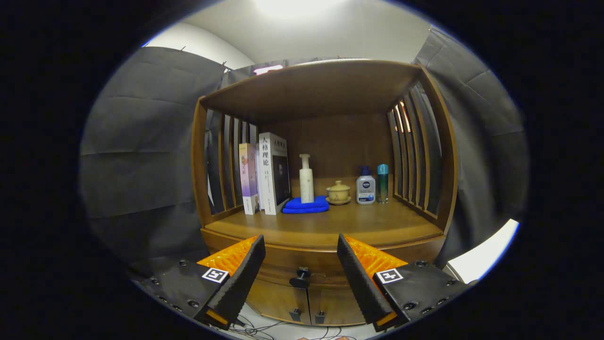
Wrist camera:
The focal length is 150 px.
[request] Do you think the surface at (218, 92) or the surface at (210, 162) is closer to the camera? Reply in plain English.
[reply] The surface at (218, 92) is in front.
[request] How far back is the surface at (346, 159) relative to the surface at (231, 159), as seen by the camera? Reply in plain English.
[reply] About 4.5 inches.
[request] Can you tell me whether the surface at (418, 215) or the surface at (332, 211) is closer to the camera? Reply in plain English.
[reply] I'd say the surface at (418, 215).
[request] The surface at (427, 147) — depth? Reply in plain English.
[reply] I'd say 10.8 inches.
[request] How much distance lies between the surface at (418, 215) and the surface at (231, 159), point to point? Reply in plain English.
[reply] Straight line: 21.9 inches.
